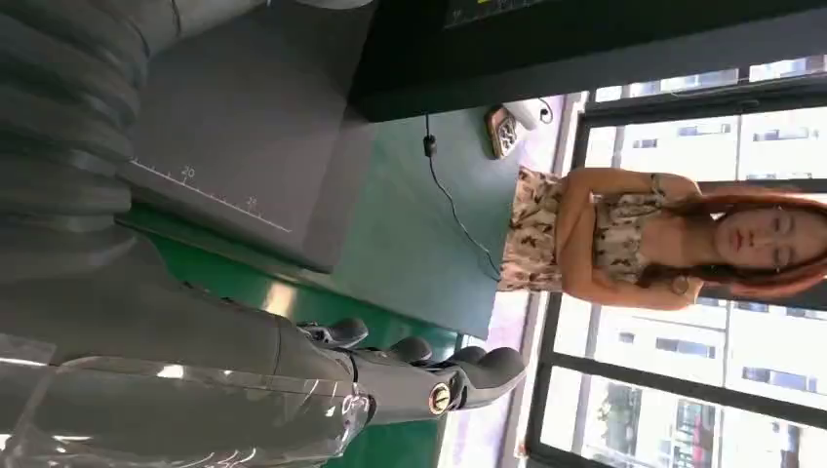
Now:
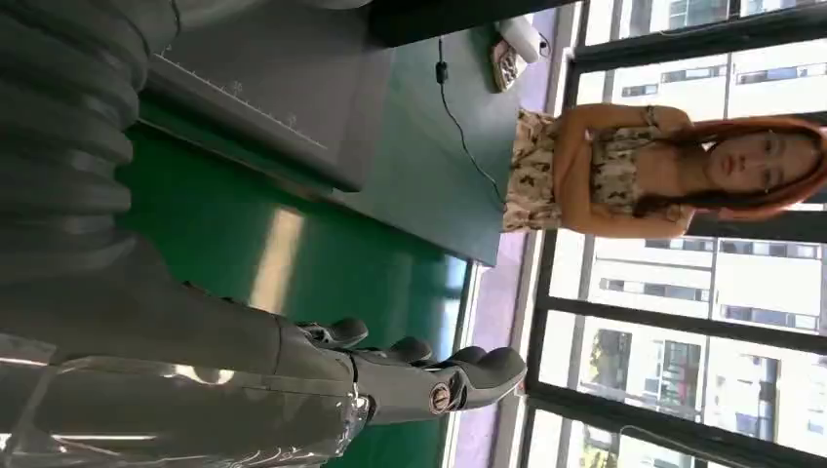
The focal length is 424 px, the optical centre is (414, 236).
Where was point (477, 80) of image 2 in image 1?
[473, 146]
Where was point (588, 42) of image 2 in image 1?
[599, 98]
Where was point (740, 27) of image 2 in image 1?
[750, 92]
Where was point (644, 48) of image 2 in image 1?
[654, 106]
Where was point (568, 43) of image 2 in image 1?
[578, 99]
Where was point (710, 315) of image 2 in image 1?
[724, 380]
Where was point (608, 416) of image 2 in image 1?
out of view
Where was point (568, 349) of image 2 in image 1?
[573, 407]
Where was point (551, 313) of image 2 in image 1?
[555, 369]
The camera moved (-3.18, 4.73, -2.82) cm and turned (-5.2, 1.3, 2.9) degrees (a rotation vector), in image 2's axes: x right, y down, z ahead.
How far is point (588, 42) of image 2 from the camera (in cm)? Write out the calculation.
In image 1: (599, 98)
Lens distortion: small
Corrected for the turn = (599, 98) rotated by (5.2, -1.3, -2.9) degrees = (586, 46)
Shift in y = 46 − 42 = 4 px, too small to triangulate
Depth by eye ≈ 324.2 cm
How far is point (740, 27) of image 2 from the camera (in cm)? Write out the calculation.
In image 1: (750, 92)
Lens distortion: small
Corrected for the turn = (750, 92) rotated by (5.2, -1.3, -2.9) degrees = (738, 33)
Shift in y = 33 − 27 = 6 px, too small to triangulate
Depth by eye ≈ 261.9 cm
